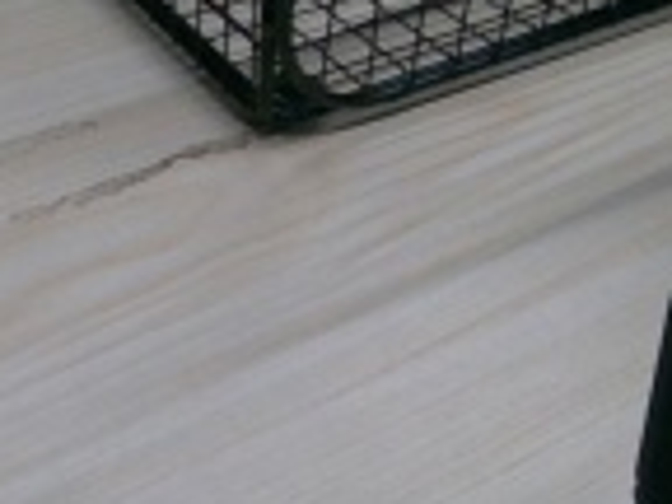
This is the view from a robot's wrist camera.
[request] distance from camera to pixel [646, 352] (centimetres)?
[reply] 20.2 centimetres
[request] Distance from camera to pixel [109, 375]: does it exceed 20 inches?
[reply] no
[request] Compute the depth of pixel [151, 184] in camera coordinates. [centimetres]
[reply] 22.5 centimetres
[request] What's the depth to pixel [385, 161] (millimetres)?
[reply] 240 millimetres
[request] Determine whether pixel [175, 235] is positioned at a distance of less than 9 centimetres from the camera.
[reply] no
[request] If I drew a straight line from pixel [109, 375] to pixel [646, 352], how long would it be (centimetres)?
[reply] 9.9 centimetres
